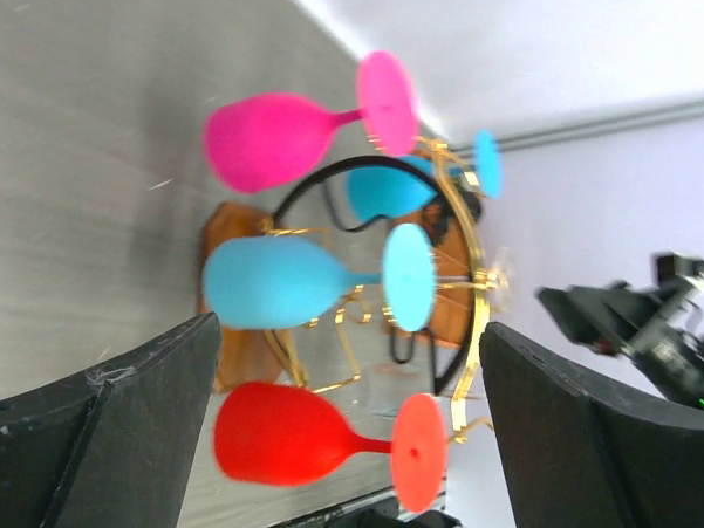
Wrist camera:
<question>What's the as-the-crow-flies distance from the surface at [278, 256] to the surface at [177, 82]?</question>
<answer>approximately 26 cm</answer>
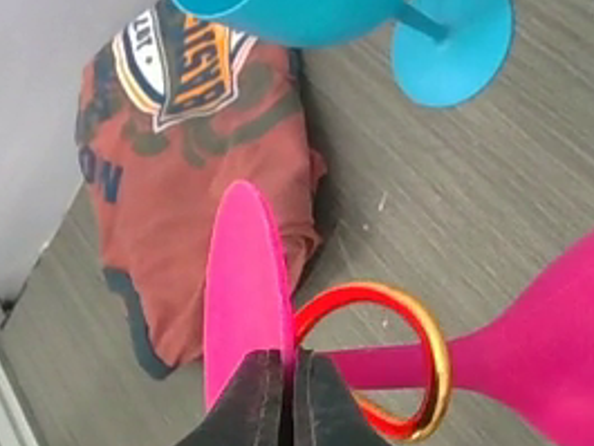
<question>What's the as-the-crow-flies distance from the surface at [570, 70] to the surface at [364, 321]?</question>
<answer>approximately 17 cm</answer>
